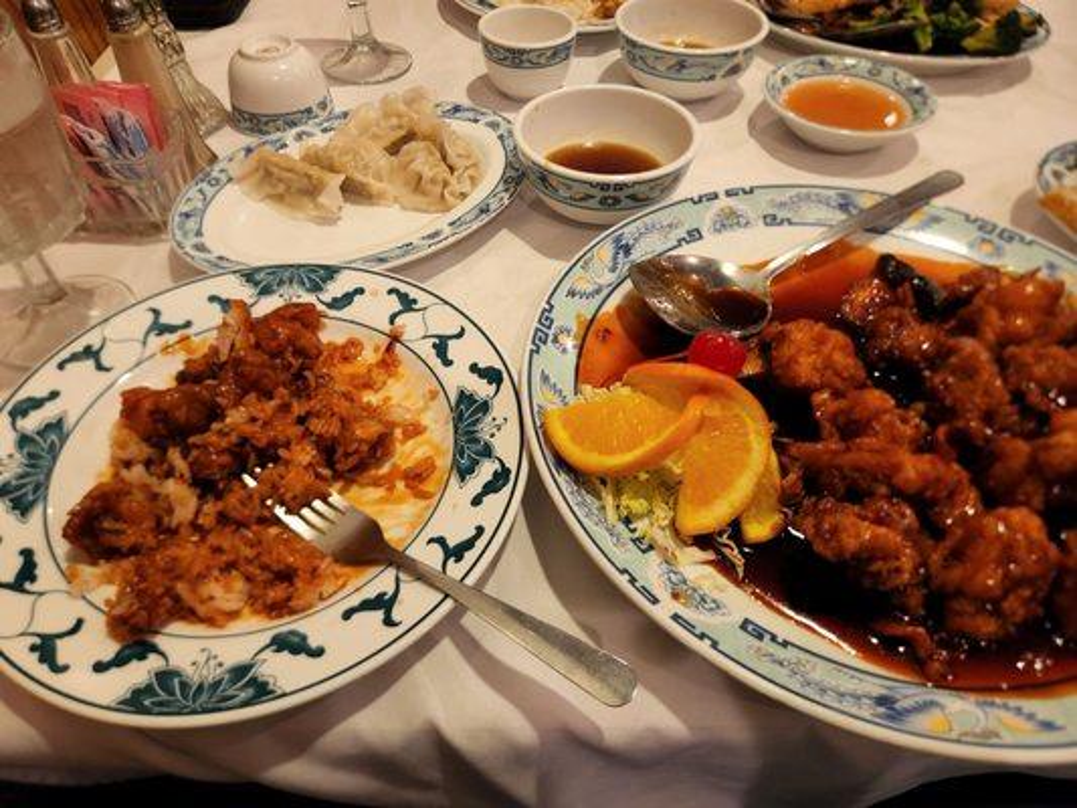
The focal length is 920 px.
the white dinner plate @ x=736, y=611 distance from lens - 38 centimeters
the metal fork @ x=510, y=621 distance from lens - 37 centimeters
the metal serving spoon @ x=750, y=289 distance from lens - 52 centimeters
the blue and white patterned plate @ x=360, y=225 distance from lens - 57 centimeters
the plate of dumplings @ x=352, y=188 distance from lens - 59 centimeters
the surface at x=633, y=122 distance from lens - 60 centimeters
